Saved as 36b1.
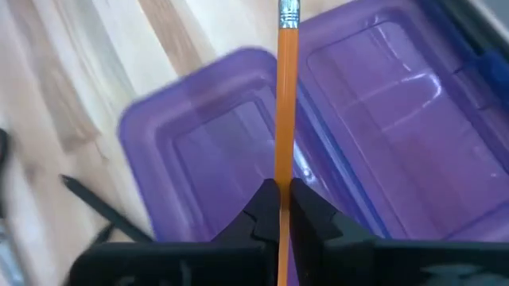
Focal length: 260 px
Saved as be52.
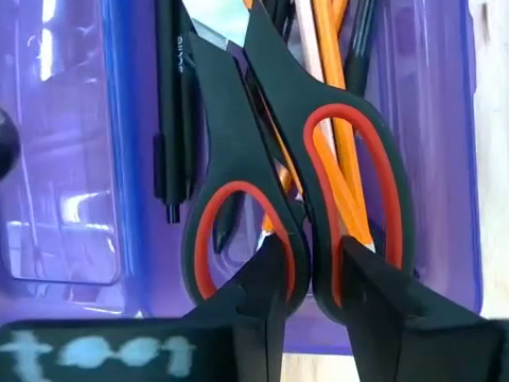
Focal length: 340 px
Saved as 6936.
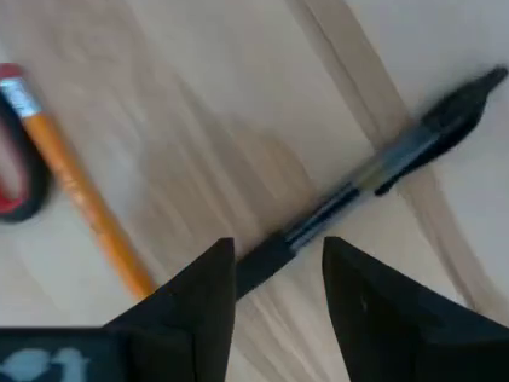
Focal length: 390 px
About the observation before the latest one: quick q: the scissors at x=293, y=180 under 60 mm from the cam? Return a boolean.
False
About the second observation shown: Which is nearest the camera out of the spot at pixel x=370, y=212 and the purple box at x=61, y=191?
Of the two, the spot at pixel x=370, y=212 and the purple box at x=61, y=191, the one nearest the camera is the spot at pixel x=370, y=212.
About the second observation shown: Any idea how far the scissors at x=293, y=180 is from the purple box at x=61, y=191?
A straight line from the scissors at x=293, y=180 to the purple box at x=61, y=191 would be 161 mm long.
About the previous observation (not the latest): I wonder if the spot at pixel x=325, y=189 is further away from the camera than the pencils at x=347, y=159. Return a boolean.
False
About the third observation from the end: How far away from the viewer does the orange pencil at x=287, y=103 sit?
The distance from the camera to the orange pencil at x=287, y=103 is 93 mm.
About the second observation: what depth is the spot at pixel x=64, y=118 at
The image puts the spot at pixel x=64, y=118 at a depth of 205 mm.
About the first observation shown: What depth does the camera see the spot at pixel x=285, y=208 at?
The camera is separated from the spot at pixel x=285, y=208 by 91 mm.
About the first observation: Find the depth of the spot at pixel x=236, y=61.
The depth at the spot at pixel x=236, y=61 is 245 mm.
